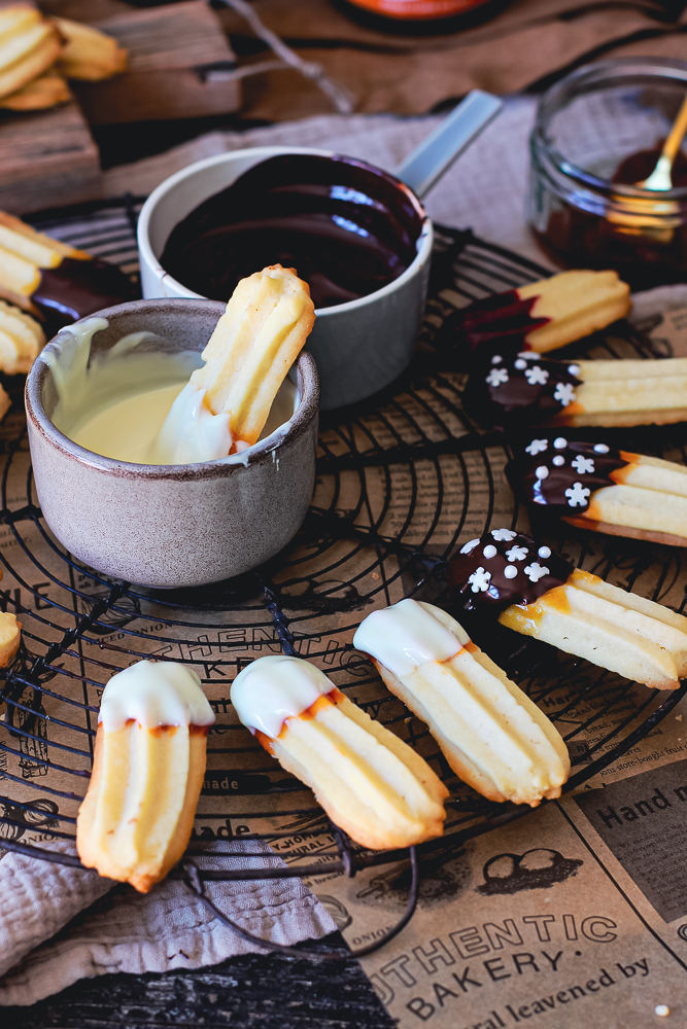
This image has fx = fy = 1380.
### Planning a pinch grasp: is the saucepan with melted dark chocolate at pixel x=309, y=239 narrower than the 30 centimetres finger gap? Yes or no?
Yes.

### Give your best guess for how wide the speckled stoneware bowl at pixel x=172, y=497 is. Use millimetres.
Around 84 millimetres.

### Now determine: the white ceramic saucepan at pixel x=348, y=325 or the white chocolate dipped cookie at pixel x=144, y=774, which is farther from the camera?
The white ceramic saucepan.

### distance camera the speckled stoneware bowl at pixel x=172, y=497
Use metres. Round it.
Around 0.40 metres.

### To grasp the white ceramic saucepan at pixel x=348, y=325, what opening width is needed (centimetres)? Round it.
Around 10 centimetres.

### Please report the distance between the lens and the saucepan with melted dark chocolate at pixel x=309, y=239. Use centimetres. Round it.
Around 51 centimetres.

